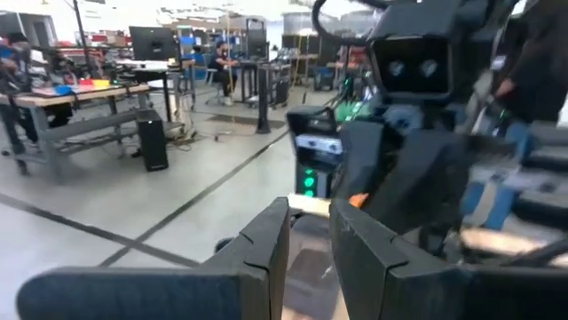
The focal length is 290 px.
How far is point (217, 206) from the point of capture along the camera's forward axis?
100.55 inches

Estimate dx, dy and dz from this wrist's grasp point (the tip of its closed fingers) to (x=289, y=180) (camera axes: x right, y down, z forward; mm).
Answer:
(32, 169, 2956)

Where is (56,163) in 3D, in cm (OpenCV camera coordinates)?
(-227.6, 0.8, 281.8)

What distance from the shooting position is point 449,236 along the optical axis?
0.657 meters

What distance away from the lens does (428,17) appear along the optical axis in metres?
0.151

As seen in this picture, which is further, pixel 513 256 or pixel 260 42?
pixel 260 42

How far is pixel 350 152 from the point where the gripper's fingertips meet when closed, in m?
0.075

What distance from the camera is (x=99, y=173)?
3.113 meters

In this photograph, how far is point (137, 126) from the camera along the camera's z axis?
3.074 meters

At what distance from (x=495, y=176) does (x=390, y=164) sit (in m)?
0.055

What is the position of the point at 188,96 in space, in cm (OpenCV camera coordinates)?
(-183.3, -124.0, 540.7)

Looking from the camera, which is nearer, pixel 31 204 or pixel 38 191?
pixel 31 204

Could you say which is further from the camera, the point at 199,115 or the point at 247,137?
the point at 199,115

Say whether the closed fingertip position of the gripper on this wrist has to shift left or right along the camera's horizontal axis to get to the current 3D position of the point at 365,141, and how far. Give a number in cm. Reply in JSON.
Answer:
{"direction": "right", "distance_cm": 3.7}

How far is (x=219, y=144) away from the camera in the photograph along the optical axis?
4.133m

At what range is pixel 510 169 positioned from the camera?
5.91 inches

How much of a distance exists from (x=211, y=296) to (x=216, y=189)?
114.48 inches

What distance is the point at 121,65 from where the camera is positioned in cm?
353.7

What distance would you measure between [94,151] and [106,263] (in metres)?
2.390

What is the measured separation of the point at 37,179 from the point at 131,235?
5.513 ft

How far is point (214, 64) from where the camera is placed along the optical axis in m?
5.352

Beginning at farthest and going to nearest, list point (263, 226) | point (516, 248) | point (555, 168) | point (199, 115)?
point (199, 115)
point (516, 248)
point (555, 168)
point (263, 226)

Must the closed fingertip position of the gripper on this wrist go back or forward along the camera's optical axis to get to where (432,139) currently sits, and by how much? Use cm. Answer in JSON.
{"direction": "forward", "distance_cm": 4.2}

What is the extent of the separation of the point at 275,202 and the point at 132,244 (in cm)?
230.5

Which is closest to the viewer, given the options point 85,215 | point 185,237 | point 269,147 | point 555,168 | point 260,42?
point 555,168

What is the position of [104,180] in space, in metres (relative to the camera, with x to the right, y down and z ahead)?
(-1.885, 0.193, 2.961)

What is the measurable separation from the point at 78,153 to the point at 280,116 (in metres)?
3.292
